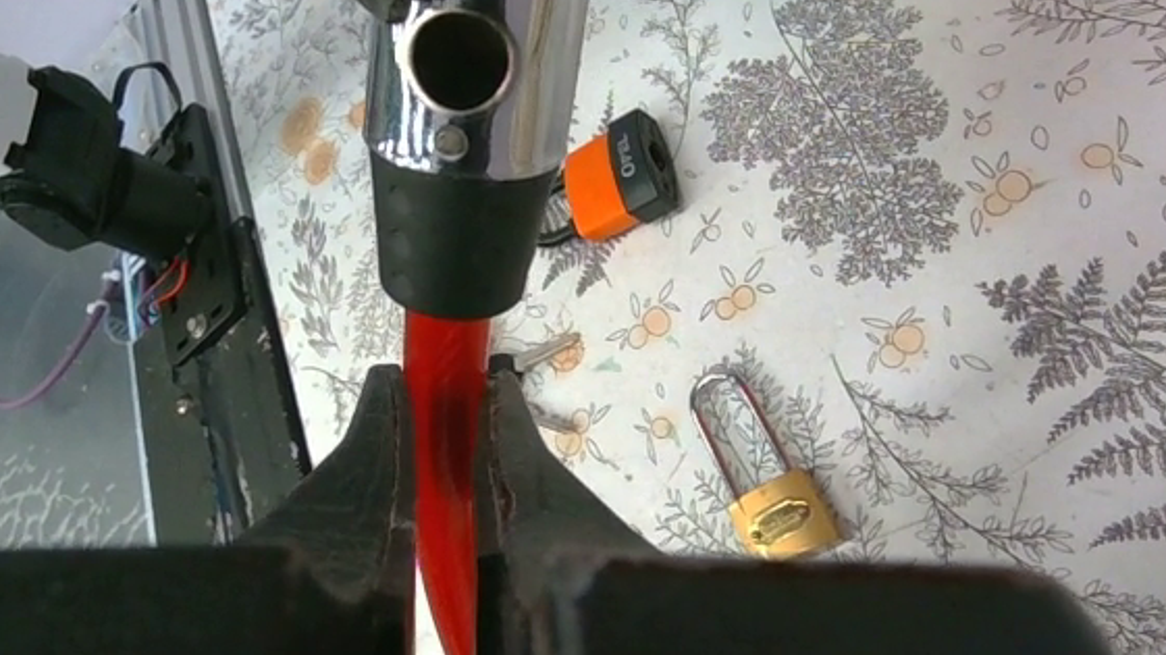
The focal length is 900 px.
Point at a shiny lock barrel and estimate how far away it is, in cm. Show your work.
Location: (477, 61)
Edge pixels: (372, 35), (578, 64)
Size in pixels = sqrt((578 - 372)^2 + (64 - 35)^2) = 208 px
Actual size: about 2.3 cm
Distance from the camera = focal length * actual size / size in pixels = 900 * 2.3 / 208 = 10.0 cm
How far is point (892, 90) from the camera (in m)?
0.329
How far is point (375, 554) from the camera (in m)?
0.075
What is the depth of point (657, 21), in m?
0.411
